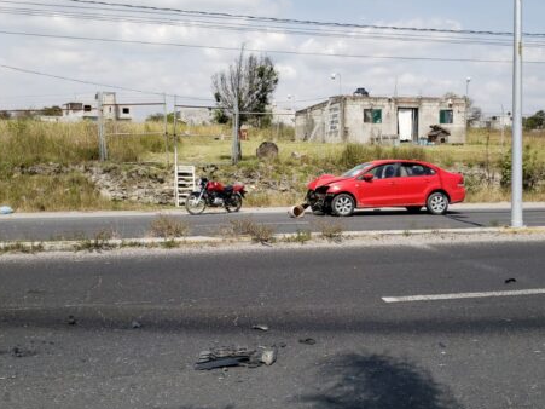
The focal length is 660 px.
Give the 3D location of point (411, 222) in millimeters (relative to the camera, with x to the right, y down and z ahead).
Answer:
(3258, 411, 15316)

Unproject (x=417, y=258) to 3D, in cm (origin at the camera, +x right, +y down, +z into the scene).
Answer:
(217, 80, 977)

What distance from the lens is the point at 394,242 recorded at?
37.1 feet

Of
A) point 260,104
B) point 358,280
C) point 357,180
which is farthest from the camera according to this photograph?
point 260,104

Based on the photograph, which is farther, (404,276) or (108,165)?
(108,165)

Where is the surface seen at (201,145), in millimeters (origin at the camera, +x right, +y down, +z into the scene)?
(-3779, -3126, 35564)

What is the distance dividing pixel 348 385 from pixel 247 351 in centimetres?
110

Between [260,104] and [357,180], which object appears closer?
[357,180]

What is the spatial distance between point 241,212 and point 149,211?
313 centimetres

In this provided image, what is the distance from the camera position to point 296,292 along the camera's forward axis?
24.9 feet

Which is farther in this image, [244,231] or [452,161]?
[452,161]

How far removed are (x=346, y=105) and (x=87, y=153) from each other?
59.7 ft

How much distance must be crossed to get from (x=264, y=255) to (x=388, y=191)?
8.40m

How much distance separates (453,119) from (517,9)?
96.7 feet

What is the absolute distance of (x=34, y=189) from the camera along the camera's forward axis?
73.4 ft

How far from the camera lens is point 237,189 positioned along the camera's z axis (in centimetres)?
1989

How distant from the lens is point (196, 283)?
805 centimetres

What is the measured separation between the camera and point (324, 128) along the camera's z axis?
41.6 meters

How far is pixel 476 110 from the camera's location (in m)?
56.4

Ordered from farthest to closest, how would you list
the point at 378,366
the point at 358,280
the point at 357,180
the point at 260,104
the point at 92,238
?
the point at 260,104
the point at 357,180
the point at 92,238
the point at 358,280
the point at 378,366

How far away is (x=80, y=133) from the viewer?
26.5m

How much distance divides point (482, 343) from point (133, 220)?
12.4 m

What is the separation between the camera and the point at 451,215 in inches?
680
